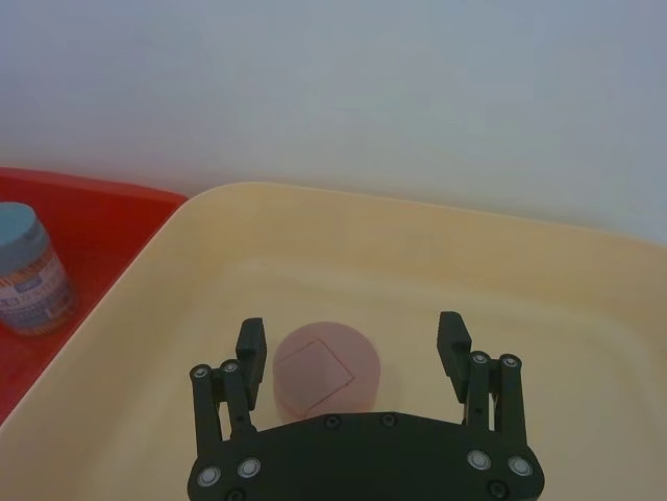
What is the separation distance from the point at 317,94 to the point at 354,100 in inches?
1.00

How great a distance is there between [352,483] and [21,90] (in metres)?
0.39

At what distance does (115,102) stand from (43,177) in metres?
0.08

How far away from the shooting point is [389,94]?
258mm

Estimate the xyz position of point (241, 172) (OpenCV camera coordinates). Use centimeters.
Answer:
(-7.6, -6.3, 33.1)

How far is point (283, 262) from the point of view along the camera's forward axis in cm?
33.5

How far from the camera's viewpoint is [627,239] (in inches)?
10.25

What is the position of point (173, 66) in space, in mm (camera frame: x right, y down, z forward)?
(-113, -128, 283)

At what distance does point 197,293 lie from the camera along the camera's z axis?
30.4 centimetres

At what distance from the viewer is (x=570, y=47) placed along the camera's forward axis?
0.21m

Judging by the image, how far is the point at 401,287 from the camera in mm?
327

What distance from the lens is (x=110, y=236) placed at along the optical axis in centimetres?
32.3

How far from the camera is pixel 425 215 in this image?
290 millimetres

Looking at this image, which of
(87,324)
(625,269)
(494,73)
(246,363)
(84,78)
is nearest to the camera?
(246,363)

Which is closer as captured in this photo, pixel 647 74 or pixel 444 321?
pixel 444 321

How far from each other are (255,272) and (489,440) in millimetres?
252

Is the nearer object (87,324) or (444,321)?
(444,321)
